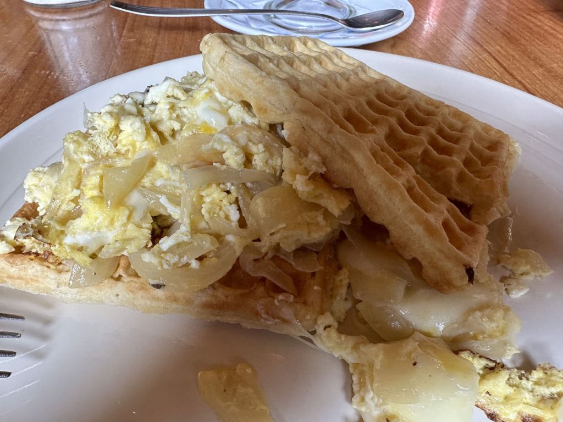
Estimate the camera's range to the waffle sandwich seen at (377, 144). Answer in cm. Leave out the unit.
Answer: 17.0
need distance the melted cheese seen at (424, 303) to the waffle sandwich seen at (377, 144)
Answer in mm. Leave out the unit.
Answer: 54
